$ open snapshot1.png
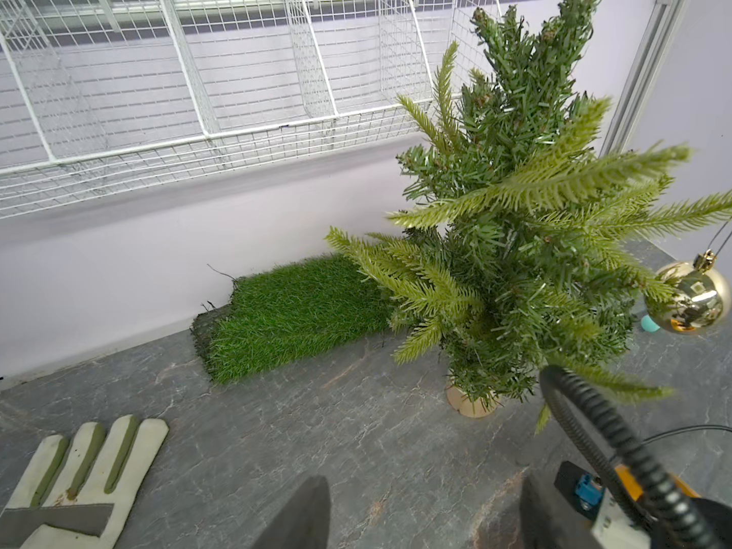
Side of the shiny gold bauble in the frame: right.
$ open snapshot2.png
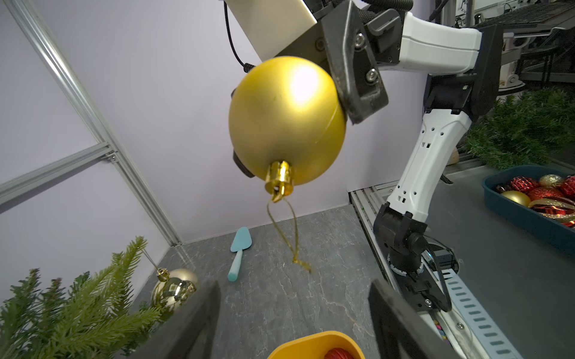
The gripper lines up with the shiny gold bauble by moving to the left.
